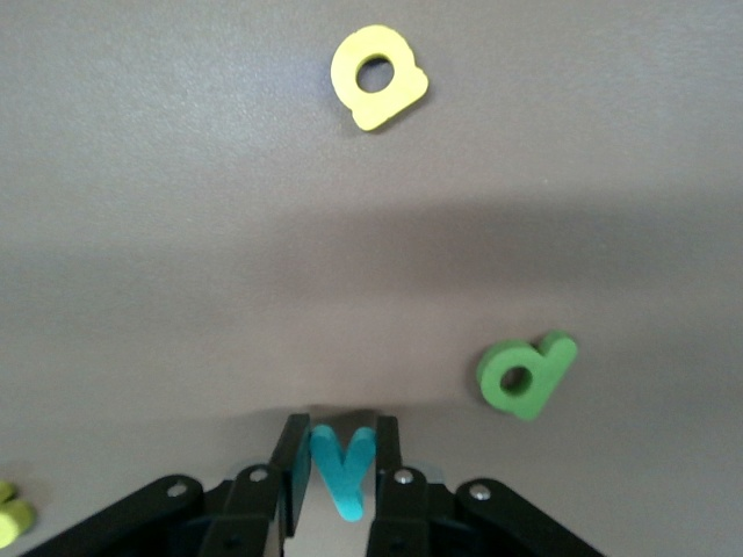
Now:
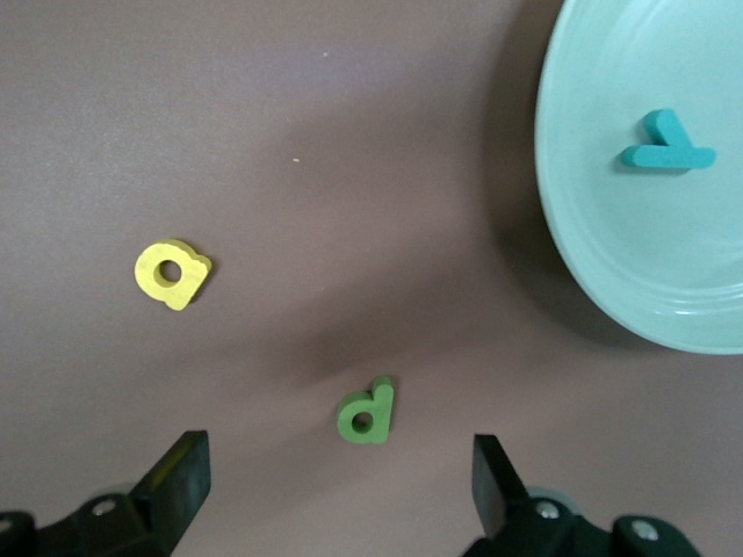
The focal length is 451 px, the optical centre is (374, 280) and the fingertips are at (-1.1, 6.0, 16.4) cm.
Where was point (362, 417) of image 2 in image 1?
[514, 374]
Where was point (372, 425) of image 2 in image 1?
[526, 389]
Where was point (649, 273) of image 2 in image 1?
out of view
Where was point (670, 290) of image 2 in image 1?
out of view
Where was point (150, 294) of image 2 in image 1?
[339, 92]
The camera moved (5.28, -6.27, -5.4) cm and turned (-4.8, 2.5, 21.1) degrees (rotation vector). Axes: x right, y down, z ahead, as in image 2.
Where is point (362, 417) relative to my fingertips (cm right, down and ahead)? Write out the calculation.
Same point in image 1: (514, 374)
Lens distortion: small
Without the rotation = (514, 374) rotated by (4.8, -2.5, -21.1) degrees = (509, 283)
Disparity in x = 509 − 362 = 147 px
Pixels from centre = 509 − 374 = 135 px
Depth = (focal length × move right − pixels from centre × move ahead) / disparity = (451 × 5.28 − 135 × (-5.4)) / 147 = (2381.28 − (-729)) / 147 = 3110.28 / 147 = 21.2 cm
Right of the camera = (x − centre x) × depth / focal length = (362 − 374) × 21.2 / 451 = -0.6 cm
Down from the camera = (y − centre y) × depth / focal length = (417 − 280) × 21.2 / 451 = 6.4 cm
From the fingertips = (right, down, depth) − fingertips = (-0.6, 6.4, 21.2) − (-1.1, 6.0, 16.4) = (0.5, 0.4, 4.8) cm
Between the fingers? no
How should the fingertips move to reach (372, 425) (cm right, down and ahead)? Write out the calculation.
Same point in image 1: (526, 389)
Lens distortion: small
Without the rotation = (526, 389) rotated by (4.8, -2.5, -21.1) degrees = (525, 293)
Disparity in x = 525 − 372 = 153 px
Pixels from centre = 525 − 374 = 151 px
Depth = (focal length × move right − pixels from centre × move ahead) / disparity = (451 × 5.28 − 151 × (-5.4)) / 153 = (2381.28 − (-815.4)) / 153 = 3196.68 / 153 = 20.9 cm
Right of the camera = (x − centre x) × depth / focal length = (372 − 374) × 20.9 / 451 = -0.1 cm
Down from the camera = (y − centre y) × depth / focal length = (425 − 280) × 20.9 / 451 = 6.7 cm
From the fingertips = (right, down, depth) − fingertips = (-0.1, 6.7, 20.9) − (-1.1, 6.0, 16.4) = (1.0, 0.7, 4.5) cm
Between the fingers? no
